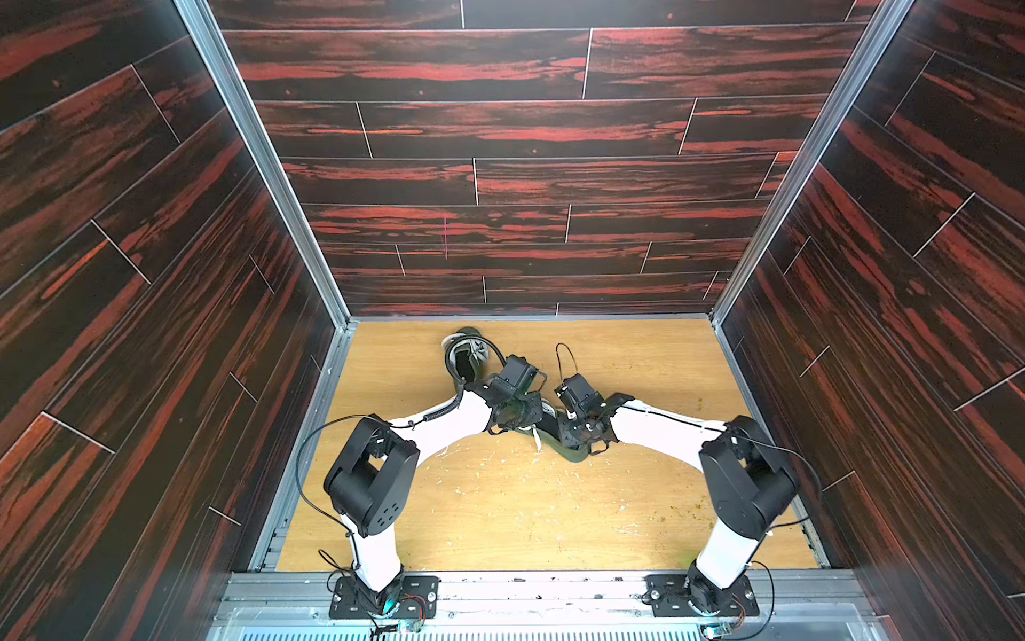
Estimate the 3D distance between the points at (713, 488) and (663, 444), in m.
0.094
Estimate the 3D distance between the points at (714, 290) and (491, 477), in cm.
86.1
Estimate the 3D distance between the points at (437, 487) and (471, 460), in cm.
9.8
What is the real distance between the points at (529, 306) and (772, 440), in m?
0.752
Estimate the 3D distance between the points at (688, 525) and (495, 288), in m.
0.781
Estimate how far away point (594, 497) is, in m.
0.880
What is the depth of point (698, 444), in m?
0.512
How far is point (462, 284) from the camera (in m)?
1.152
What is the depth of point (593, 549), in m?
0.813
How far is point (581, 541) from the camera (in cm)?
82.0
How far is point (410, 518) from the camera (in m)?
0.854
